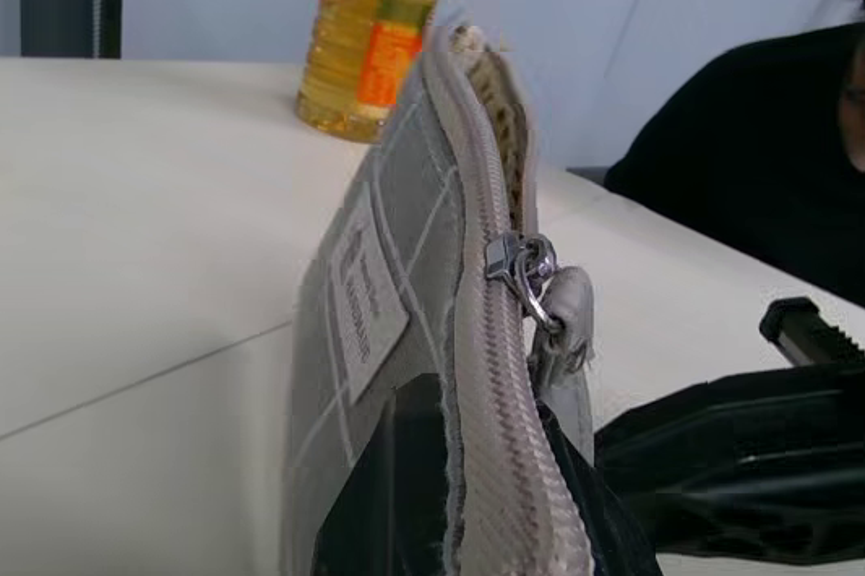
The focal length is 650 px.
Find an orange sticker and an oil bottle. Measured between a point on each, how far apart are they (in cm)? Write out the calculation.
Orange sticker: at (393, 46), depth ≈ 53.6 cm
Oil bottle: at (372, 20), depth ≈ 52.3 cm
Offset across the image ≈ 2.4 cm
Depth offset = 53.6 - 52.3 = 1.3 cm
Distance = √(offset across the image² + depth offset²) = √(2.4² + 1.3²) = 2.7 cm
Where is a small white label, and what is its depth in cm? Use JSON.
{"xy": [372, 317], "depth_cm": 13.2}
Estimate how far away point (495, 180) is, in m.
0.10
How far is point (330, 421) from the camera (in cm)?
13.4
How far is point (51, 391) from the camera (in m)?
0.22
